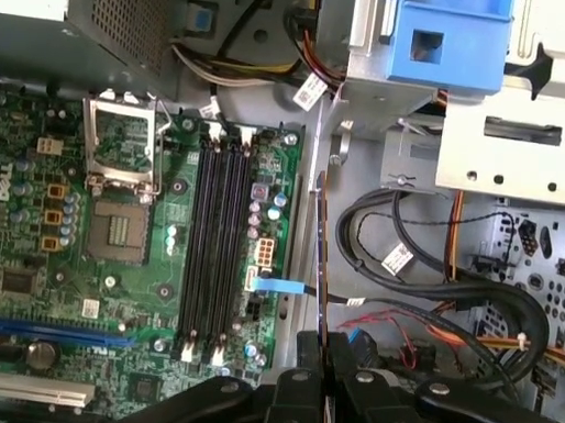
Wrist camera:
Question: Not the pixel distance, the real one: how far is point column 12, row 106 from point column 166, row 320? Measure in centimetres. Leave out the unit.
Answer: 18.6

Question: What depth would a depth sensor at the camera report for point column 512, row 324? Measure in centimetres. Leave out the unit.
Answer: 25.4

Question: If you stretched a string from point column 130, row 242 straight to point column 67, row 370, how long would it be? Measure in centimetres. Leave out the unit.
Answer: 10.5

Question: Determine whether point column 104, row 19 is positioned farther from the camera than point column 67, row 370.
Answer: no

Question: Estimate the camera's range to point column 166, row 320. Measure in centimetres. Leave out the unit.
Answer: 31.1

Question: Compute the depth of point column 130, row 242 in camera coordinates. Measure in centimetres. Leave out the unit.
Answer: 30.8

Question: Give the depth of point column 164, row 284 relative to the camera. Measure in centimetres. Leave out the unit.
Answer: 31.0

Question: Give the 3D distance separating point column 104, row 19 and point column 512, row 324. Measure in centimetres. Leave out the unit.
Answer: 27.1

